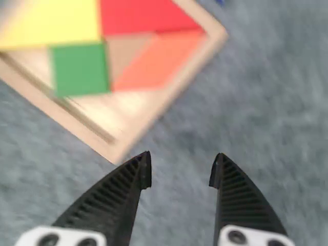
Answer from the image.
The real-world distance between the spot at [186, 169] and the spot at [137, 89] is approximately 6.9 cm.
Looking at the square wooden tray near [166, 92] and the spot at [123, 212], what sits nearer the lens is the spot at [123, 212].
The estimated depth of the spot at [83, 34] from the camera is 15.3 cm.
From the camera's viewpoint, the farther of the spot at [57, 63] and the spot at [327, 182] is the spot at [327, 182].
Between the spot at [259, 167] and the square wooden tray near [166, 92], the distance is 9.0 cm.
